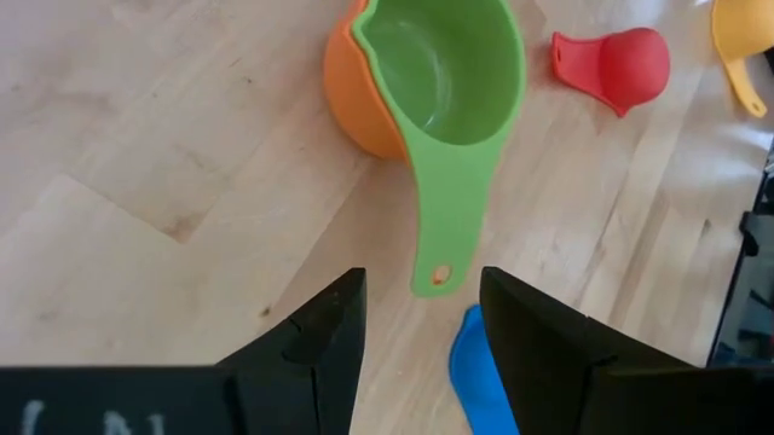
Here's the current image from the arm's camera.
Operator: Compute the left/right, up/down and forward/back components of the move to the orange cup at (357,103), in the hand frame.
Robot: 24 millimetres to the left / 46 millimetres up / 68 millimetres forward
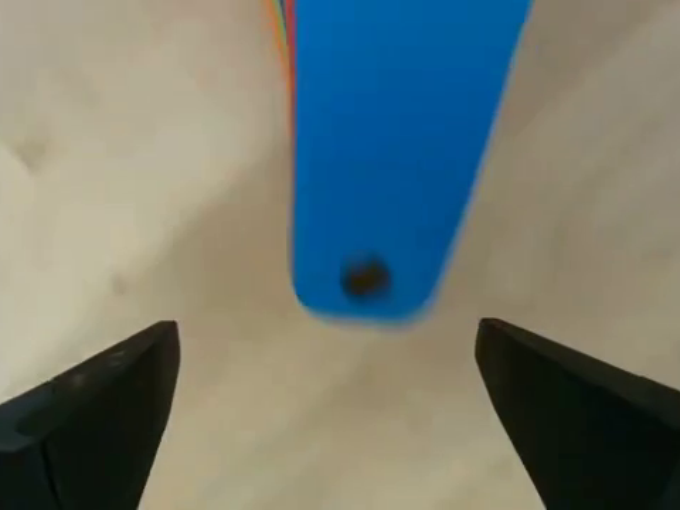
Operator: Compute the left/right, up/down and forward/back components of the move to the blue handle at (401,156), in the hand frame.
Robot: 9 millimetres to the right / 45 millimetres up / 15 millimetres back
